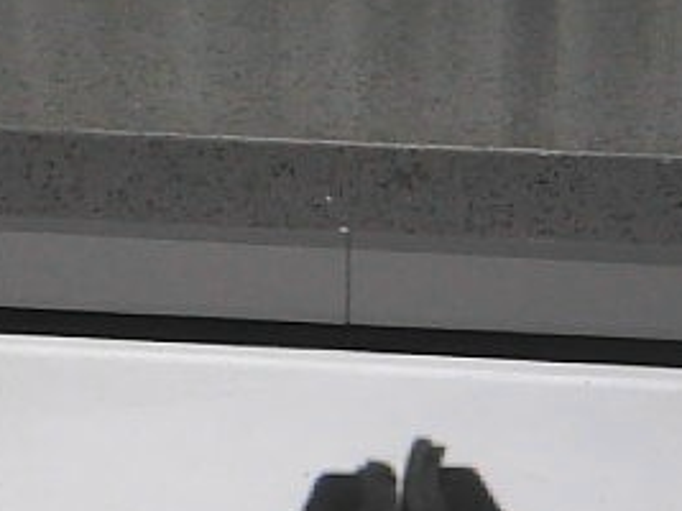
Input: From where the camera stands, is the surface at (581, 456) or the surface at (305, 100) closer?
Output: the surface at (581, 456)
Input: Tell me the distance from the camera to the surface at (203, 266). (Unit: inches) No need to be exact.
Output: 22 inches
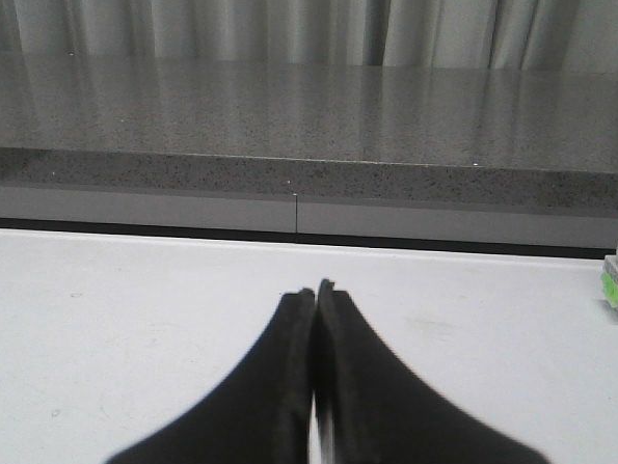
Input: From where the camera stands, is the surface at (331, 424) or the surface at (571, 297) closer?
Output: the surface at (331, 424)
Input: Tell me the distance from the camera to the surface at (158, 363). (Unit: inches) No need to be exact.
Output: 15 inches
